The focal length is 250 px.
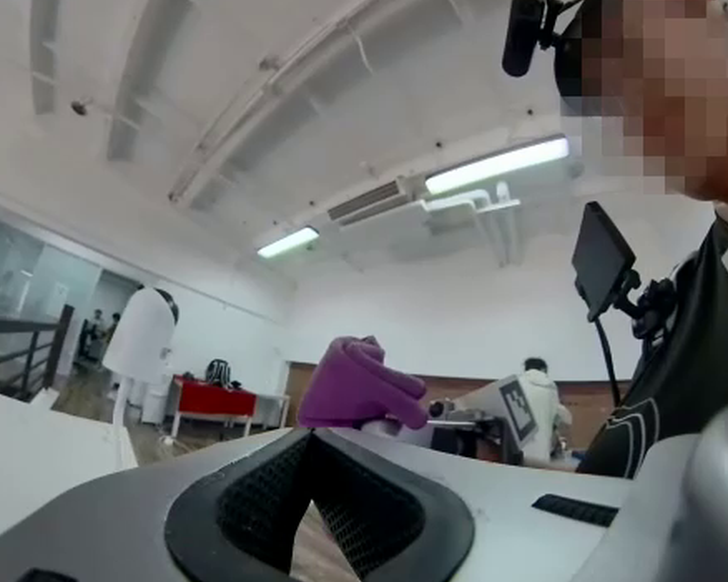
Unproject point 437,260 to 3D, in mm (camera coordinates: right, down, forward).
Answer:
(1135, -471, 3904)

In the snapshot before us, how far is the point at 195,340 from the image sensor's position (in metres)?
3.59

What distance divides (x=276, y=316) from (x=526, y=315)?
14.329 ft

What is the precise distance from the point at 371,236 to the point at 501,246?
1.56 metres

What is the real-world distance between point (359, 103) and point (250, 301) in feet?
12.67

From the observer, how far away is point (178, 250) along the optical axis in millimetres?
3605

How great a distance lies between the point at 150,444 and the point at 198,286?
2.72 meters

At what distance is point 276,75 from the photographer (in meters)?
1.75

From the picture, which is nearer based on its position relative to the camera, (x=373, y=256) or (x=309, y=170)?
(x=309, y=170)

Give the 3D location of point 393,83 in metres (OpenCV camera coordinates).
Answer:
(0.343, -1.886, 2.002)

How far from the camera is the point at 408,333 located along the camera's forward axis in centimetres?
373.3

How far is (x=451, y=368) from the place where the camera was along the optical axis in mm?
3217

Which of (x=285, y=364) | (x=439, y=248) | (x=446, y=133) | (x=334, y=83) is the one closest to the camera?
(x=334, y=83)

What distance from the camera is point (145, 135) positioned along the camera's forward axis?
93.81 inches

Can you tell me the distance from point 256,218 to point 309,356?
8.939 feet

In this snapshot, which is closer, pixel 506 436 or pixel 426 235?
pixel 506 436

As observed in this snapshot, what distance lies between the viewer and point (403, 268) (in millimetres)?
4203

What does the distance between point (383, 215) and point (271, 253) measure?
2049mm

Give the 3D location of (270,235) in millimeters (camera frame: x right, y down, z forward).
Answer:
(-1693, -1052, 4364)

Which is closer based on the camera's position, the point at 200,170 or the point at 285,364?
the point at 200,170

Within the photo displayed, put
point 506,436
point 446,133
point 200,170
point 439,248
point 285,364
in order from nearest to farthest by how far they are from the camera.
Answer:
point 506,436
point 446,133
point 200,170
point 439,248
point 285,364

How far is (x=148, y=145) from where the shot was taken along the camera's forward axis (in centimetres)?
258.5

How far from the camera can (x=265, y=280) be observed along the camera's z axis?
4.97 m
